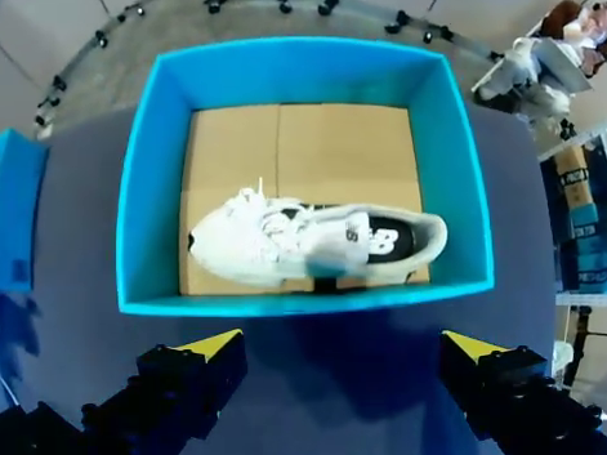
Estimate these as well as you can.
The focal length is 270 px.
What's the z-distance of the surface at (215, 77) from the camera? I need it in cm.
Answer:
The camera is 32.1 cm from the surface at (215, 77).
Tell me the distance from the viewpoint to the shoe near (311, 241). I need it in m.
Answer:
Its depth is about 0.260 m.
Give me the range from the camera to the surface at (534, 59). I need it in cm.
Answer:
Approximately 74.5 cm.
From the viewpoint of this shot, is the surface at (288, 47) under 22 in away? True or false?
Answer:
true
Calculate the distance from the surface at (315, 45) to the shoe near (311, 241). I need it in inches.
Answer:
About 9.1 in.
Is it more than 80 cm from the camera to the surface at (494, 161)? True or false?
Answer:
false
